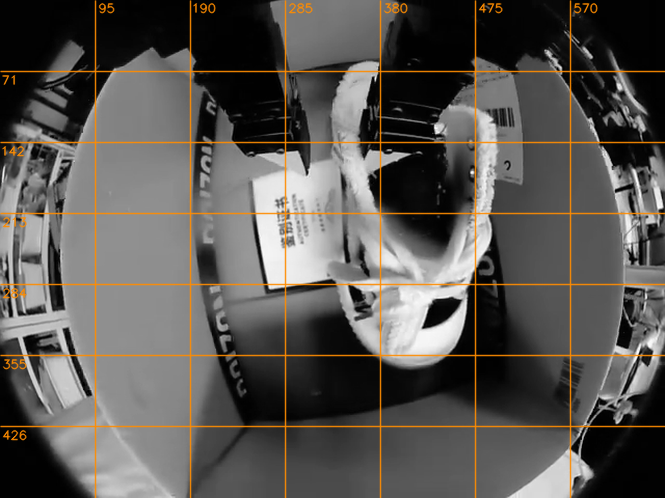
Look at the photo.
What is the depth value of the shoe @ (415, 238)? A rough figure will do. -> 11 cm
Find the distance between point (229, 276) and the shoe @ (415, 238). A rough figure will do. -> 17 cm
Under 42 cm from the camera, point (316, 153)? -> Yes
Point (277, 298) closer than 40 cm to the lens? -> Yes
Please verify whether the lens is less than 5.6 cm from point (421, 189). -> No
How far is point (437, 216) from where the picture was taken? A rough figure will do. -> 12 cm
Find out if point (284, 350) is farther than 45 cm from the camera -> No
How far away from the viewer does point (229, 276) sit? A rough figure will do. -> 19 cm
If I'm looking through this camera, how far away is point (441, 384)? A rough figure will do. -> 18 cm
